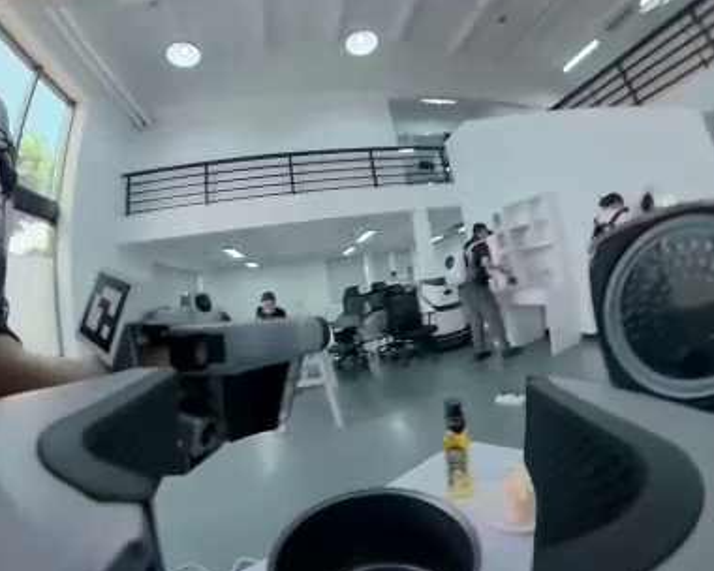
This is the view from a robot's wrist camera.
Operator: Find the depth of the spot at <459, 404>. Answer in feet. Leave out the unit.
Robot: 1.6
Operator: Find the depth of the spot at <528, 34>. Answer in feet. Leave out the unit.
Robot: 14.4
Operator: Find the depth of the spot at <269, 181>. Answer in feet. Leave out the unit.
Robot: 15.4
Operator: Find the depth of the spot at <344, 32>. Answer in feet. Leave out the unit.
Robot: 14.5
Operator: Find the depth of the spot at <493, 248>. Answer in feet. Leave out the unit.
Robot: 13.5
